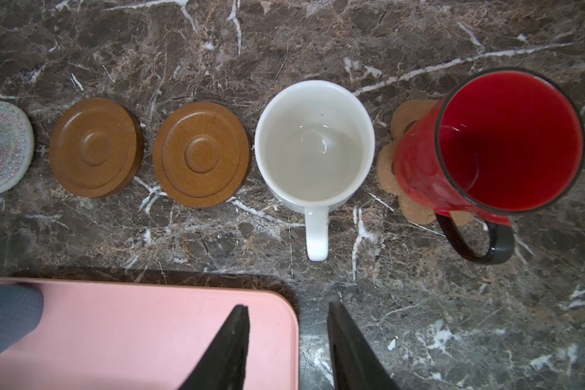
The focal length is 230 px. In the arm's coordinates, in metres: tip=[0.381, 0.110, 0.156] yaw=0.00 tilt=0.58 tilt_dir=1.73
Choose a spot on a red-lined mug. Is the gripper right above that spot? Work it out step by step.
Red-lined mug: pixel (488, 157)
Spot straight below the gripper: (301, 253)
Error right in the picture ≈ 0.169 m
Error up in the picture ≈ 0.085 m
Picture right, in the arm's axes = (cos(yaw), sin(yaw)) = (cos(0.00), sin(0.00)) = (1.000, 0.000)
Picture up, in the arm's axes = (-sin(yaw), cos(yaw)) = (0.000, 1.000)
Move = error right × picture right + error up × picture up = 0.169 × (1.000, 0.000) + 0.085 × (0.000, 1.000) = (0.169, 0.085) m
Goal = tip + move = (0.381, 0.110) + (0.169, 0.085) = (0.550, 0.195) m
Distance to move = √(0.169² + 0.085²) = 0.189 m
Lined up (within 0.02 m)? 0.189 ≥ 0.02, so no
